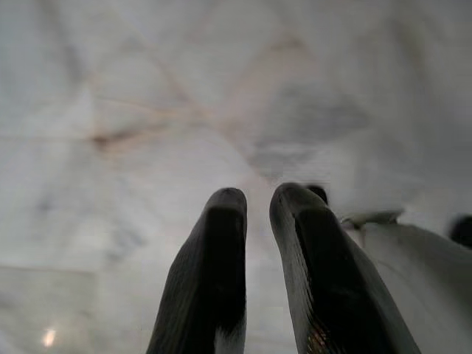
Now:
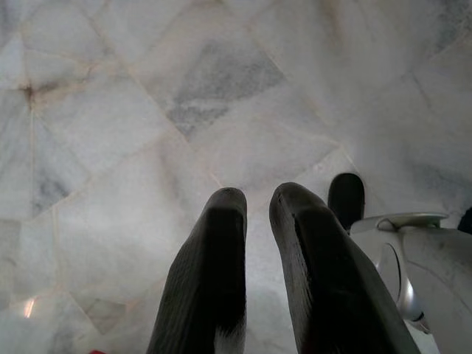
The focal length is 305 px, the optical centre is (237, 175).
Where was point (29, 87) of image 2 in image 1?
[101, 137]
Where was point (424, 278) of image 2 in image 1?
out of view
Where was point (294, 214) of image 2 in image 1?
on the gripper
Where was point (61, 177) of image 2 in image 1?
[137, 226]
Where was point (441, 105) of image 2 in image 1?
out of view
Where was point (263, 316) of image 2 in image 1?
out of view
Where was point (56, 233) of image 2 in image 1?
[133, 283]
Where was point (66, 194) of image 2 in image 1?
[142, 243]
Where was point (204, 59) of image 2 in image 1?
[284, 103]
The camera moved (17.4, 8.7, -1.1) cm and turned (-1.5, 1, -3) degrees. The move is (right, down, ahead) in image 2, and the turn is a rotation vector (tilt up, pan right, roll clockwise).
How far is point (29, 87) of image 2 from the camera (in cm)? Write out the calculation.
Match in image 1: (101, 137)
Lens distortion: small
With the camera's turn undone = (101, 137) rotated by (1.5, -1, 3) degrees = (96, 121)
Parallax in x = 96 - 29 = 67 px
Pixels from centre = 96 - 237 = -141 px
Depth = (focal length * move right - pixels from centre * move ahead) / parallax = (305 * 17.4 - (-141) * (-1.1)) / 67 = (5307 - 155.1) / 67 = 5151.9 / 67 = 76.9 cm
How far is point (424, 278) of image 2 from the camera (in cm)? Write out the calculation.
Match in image 1: out of view, so can't triangulate
Estimated depth ~ 22.7 cm
